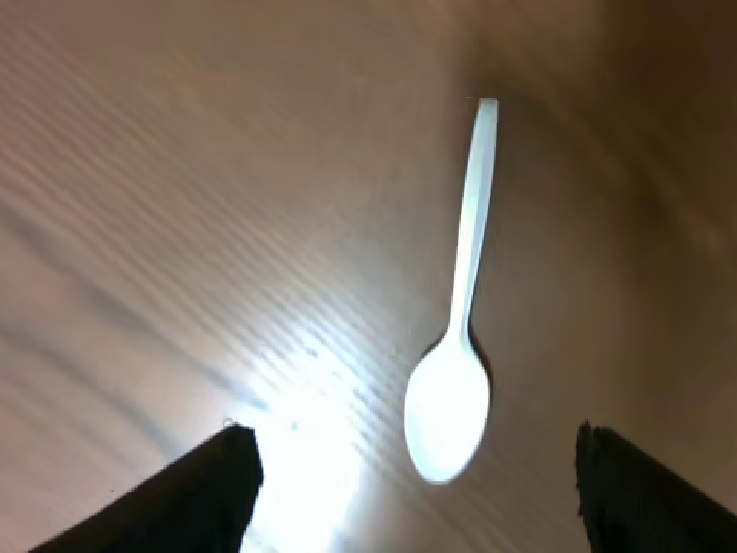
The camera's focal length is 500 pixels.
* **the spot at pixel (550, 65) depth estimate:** 20.5 cm
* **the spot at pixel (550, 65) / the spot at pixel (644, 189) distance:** 6.7 cm
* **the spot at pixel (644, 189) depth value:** 20.7 cm
